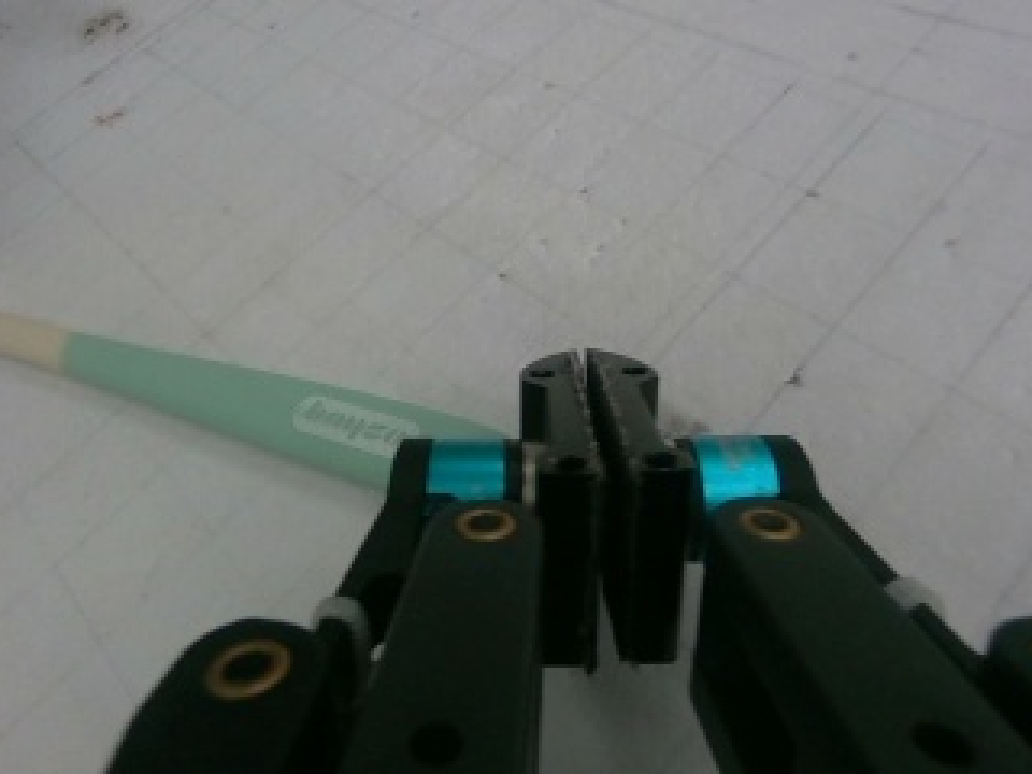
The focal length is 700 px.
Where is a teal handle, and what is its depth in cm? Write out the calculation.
Pixel: (330, 427)
Endpoints: (269, 450), (287, 378)
Span in pixels = √((287 − 269)² + (450 − 378)²) = 74 px
Real span ≈ 1.3 cm
Depth = focal length × real span ÷ span in pixels = 700 × 1.3 ÷ 74 = 12.3 cm
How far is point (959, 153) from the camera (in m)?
0.128
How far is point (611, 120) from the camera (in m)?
0.154
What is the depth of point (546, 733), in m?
0.095
